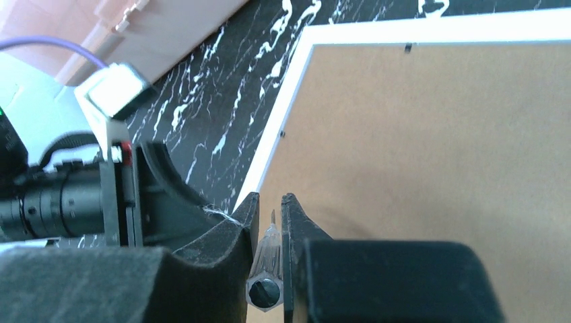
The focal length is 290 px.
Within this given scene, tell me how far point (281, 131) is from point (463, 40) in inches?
5.94

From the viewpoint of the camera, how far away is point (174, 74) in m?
0.471

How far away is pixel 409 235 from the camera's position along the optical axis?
178 mm

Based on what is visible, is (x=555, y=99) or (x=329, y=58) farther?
(x=329, y=58)

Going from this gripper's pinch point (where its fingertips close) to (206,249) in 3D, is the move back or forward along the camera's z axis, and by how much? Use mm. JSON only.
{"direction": "back", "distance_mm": 74}

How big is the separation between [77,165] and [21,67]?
1.372ft

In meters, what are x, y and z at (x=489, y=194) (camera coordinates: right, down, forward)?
(0.112, 0.017, 0.159)

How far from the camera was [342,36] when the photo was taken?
0.808 ft

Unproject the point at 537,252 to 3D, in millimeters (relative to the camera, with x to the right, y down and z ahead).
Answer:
(123, 43, 141)

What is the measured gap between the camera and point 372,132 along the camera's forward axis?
0.211 metres

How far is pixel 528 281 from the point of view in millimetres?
140

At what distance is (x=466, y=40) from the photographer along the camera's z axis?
0.185 meters

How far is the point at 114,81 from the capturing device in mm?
228

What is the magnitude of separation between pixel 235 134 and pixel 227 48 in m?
0.137

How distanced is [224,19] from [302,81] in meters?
0.214

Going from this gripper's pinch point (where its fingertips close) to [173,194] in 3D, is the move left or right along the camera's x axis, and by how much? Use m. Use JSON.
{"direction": "left", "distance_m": 0.082}

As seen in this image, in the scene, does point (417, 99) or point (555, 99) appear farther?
point (417, 99)

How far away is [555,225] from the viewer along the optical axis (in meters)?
0.140

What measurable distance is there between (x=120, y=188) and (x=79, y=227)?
0.049 metres

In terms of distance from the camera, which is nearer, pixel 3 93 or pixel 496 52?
pixel 496 52

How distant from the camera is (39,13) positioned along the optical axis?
0.356 metres

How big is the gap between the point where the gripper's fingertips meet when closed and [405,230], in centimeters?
9.1

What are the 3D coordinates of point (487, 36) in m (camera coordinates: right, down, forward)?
(0.124, -0.079, 0.178)

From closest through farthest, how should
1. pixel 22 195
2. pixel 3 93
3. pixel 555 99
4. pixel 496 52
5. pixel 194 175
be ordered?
pixel 555 99
pixel 496 52
pixel 22 195
pixel 194 175
pixel 3 93

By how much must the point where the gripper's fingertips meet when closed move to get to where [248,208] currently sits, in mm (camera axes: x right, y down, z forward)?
(-7, 0, -34)

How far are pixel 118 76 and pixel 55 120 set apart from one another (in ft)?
1.485

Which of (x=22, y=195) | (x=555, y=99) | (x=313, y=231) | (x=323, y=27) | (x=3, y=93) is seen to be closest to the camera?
(x=313, y=231)
